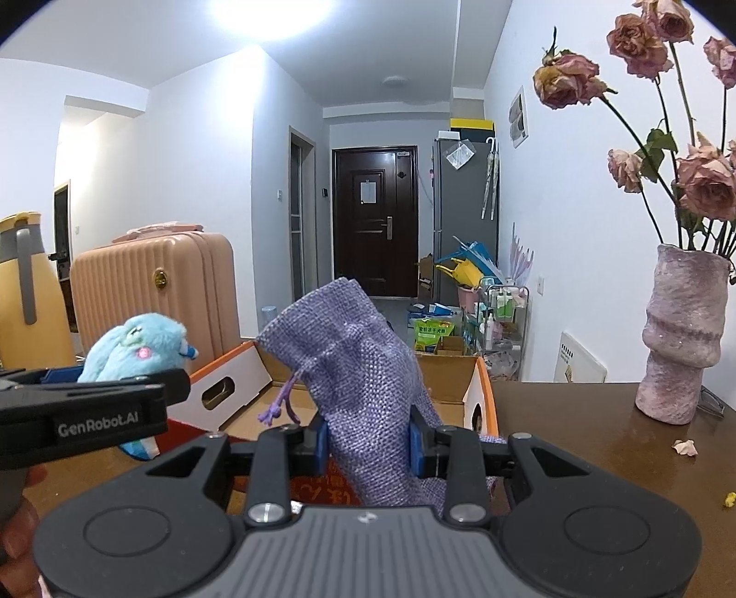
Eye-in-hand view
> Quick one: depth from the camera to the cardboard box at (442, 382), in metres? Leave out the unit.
0.434
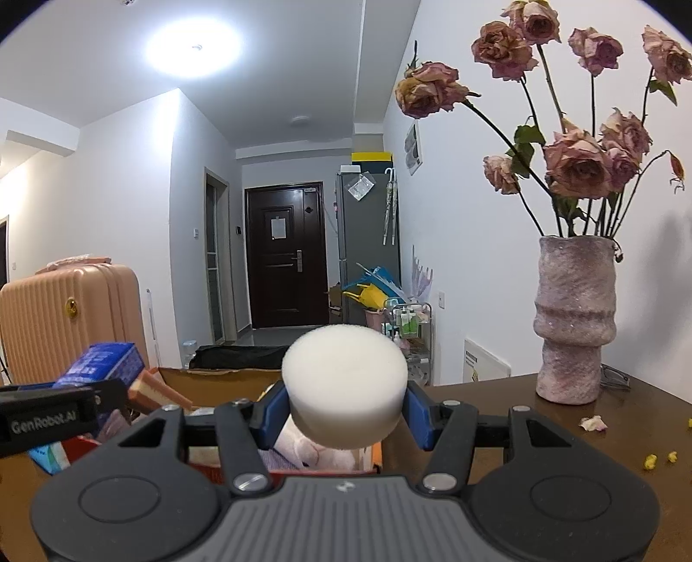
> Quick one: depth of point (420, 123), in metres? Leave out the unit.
1.776
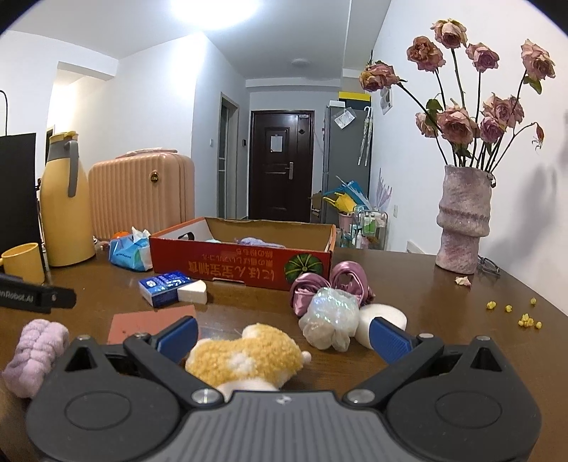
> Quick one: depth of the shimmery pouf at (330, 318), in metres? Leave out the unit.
0.250
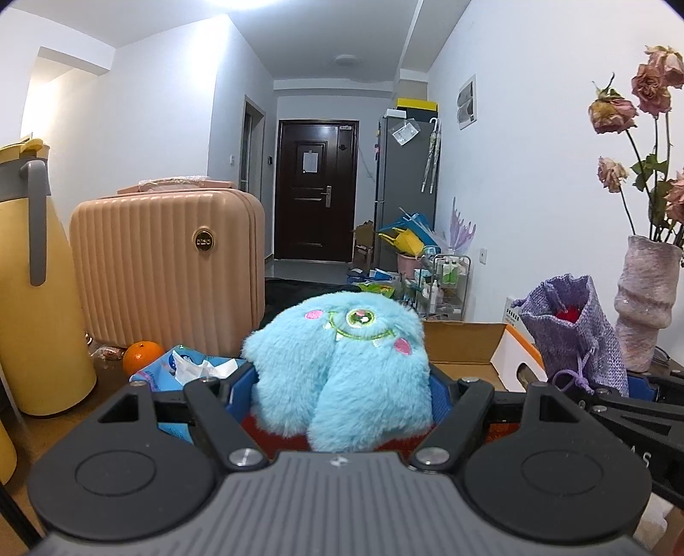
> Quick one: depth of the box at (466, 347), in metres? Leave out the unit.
0.442
